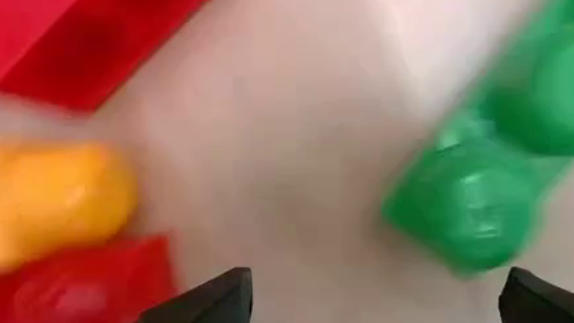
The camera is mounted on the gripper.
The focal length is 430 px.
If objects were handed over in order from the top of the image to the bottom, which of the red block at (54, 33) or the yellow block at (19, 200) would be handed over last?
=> The yellow block
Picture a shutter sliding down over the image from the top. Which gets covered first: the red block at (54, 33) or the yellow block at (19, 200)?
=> The red block
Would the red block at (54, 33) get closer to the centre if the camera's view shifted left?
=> Yes
